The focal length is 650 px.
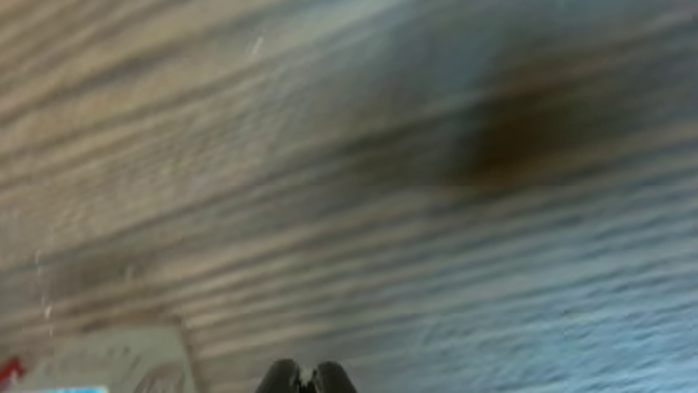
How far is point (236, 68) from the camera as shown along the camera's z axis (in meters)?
0.13

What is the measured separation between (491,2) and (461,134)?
0.02 m

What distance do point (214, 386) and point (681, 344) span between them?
9.8 centimetres

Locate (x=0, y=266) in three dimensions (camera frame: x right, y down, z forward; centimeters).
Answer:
(-8.8, 1.8, 15.8)

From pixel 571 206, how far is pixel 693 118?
0.03m

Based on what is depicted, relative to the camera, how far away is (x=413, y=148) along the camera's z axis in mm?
126

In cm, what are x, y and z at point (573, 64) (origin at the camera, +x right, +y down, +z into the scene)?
(3.9, -2.3, 11.5)

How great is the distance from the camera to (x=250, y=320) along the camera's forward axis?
0.14 metres

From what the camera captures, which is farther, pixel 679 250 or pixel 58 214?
pixel 58 214

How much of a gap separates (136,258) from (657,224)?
108 millimetres

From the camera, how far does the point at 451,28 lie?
11.8 cm

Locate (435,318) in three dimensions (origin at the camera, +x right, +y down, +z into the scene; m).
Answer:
(0.017, 0.024, 0.134)

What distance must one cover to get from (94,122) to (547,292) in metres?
0.10

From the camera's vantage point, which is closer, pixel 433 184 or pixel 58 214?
pixel 433 184

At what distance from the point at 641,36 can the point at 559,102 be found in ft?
0.06

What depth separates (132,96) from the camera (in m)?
0.14

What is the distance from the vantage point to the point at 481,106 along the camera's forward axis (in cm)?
12.1

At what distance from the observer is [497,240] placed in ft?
0.42

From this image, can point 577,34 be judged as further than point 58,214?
No

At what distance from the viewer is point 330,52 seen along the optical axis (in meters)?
0.12

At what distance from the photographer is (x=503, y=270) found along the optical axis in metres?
0.13
